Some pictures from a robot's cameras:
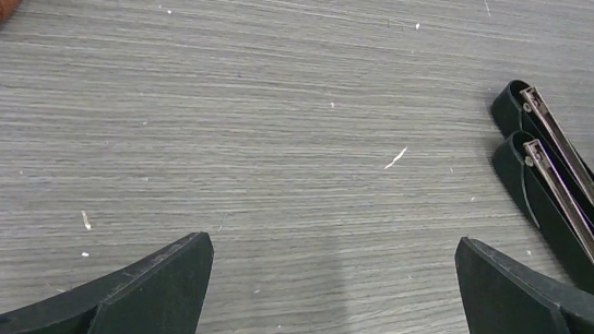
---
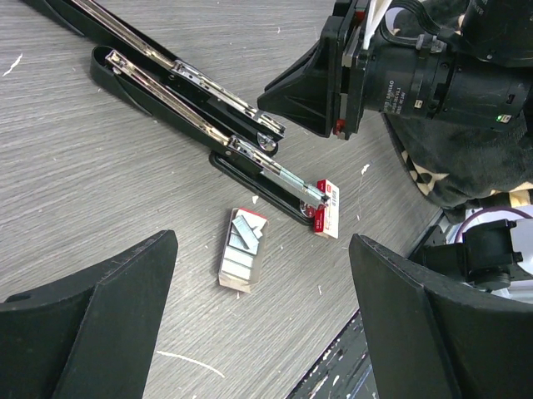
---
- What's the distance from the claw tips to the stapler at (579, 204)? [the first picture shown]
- 23.2 centimetres
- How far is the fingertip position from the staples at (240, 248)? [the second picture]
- 18.5 centimetres
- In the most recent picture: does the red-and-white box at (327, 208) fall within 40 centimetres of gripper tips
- yes
